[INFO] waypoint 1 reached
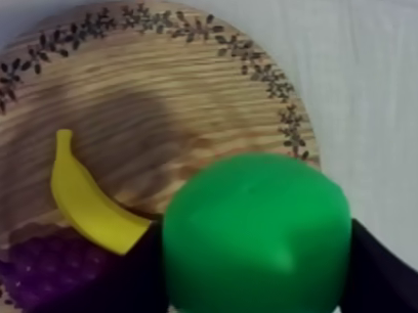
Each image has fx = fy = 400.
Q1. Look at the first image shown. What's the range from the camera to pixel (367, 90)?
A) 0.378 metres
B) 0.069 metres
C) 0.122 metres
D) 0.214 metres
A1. A)

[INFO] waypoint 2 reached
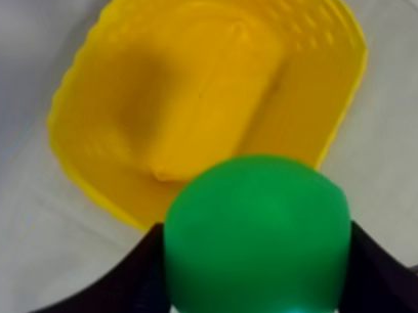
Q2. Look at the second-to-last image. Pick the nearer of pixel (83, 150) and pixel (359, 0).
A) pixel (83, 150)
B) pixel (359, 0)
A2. A)

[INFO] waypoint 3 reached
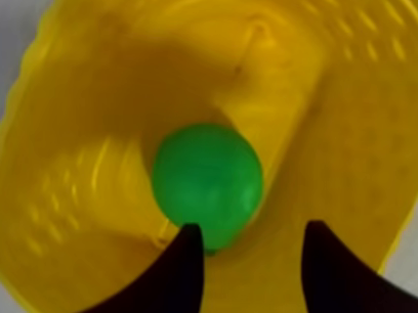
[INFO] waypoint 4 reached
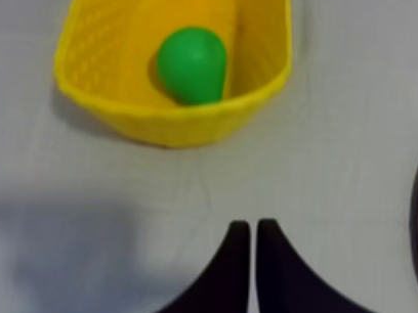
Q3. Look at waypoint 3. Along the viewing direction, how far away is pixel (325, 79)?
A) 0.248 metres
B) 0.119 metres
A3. A)

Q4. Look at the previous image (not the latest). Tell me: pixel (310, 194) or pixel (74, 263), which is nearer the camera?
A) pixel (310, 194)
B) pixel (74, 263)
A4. B)

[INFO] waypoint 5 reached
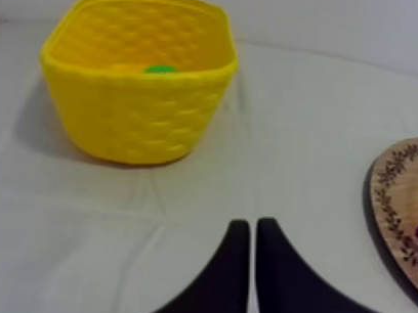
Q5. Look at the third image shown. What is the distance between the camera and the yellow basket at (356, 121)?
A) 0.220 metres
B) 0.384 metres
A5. A)

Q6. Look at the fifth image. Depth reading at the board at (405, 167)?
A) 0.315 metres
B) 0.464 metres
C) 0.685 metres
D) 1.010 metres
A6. B)

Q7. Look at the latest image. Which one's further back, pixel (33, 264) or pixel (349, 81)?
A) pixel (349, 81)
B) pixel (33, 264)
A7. A)

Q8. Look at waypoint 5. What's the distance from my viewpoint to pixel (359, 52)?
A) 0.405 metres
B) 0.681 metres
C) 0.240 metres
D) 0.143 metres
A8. B)

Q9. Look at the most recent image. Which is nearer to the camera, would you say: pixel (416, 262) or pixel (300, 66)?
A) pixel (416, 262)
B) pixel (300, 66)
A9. A)

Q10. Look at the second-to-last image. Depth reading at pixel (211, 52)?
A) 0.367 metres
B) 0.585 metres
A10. A)

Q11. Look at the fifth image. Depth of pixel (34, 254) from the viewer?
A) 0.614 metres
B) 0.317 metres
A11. B)

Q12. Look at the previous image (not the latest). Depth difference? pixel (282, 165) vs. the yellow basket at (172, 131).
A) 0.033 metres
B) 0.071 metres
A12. B)

